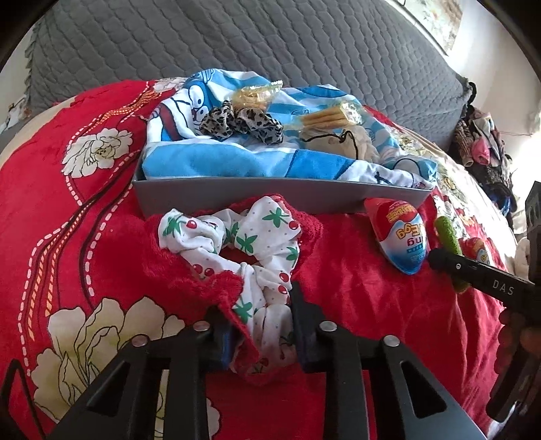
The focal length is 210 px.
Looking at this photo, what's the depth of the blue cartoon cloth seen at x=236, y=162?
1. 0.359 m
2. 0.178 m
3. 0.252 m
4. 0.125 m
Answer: 4
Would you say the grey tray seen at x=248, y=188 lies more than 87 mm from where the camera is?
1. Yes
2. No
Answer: 1
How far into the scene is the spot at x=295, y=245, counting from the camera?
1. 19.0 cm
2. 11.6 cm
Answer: 2
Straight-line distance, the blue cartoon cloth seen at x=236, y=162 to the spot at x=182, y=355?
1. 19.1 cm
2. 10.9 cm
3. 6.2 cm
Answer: 2
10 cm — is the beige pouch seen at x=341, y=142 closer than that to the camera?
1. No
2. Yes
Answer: 1
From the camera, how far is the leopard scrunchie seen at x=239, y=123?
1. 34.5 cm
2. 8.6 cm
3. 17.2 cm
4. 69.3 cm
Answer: 3
